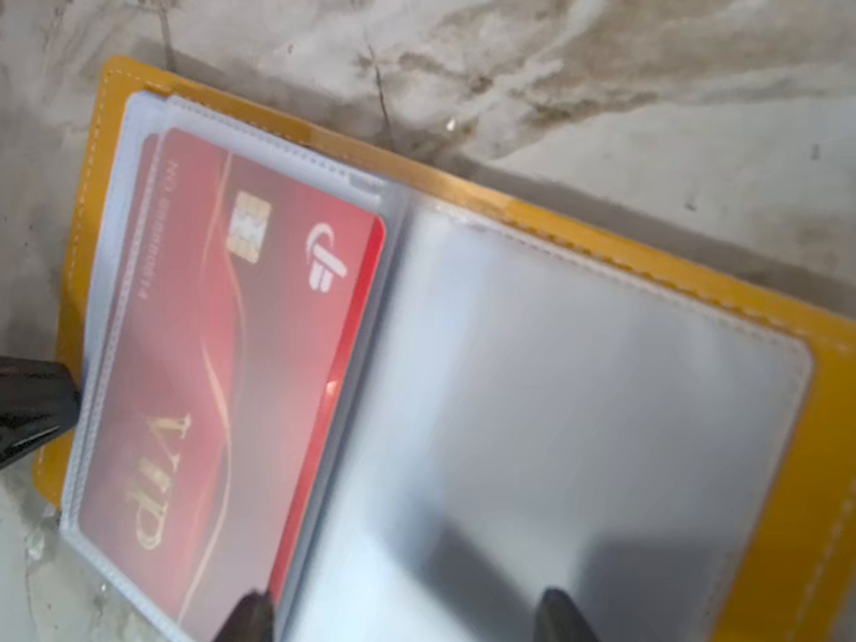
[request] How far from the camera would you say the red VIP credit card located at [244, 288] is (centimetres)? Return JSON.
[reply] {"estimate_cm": 12.0}
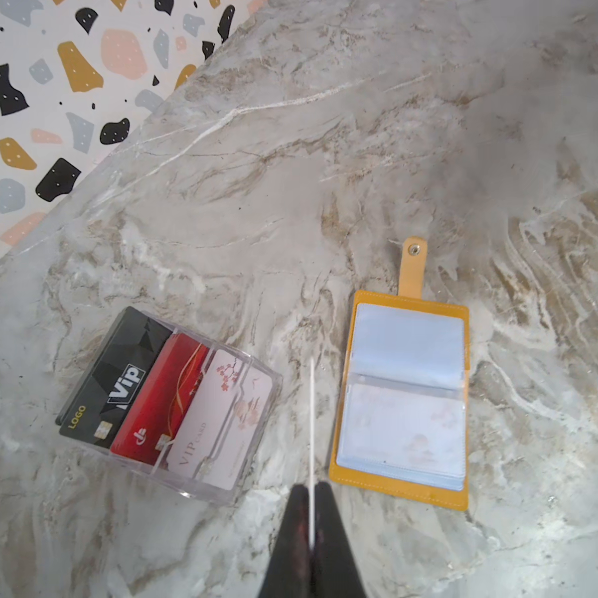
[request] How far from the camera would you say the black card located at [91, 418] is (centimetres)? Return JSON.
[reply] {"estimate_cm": 24.3}
